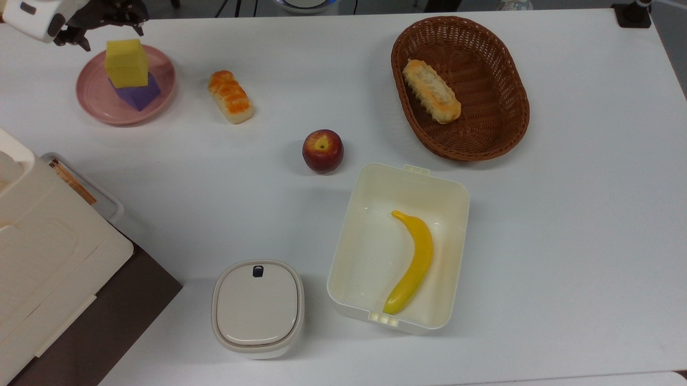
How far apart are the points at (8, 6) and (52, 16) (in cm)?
5.6
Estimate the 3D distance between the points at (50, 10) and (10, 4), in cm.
5.3
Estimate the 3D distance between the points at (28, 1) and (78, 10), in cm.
6.0
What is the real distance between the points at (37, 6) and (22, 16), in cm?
2.6
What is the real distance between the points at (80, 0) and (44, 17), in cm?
5.1
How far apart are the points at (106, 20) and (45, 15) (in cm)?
12.6
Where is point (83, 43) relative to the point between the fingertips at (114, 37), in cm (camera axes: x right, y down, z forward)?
-3.6, 2.0, -3.1
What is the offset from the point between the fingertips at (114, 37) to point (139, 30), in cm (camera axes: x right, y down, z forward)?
5.0, -0.6, -1.6
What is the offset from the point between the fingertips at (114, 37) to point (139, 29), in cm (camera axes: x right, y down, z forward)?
5.1, -0.7, -1.9
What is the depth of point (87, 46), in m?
0.805
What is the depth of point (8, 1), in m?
0.613
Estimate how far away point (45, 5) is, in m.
0.610
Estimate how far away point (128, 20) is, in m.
0.766
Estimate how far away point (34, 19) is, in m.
0.614
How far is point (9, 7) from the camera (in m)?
0.614
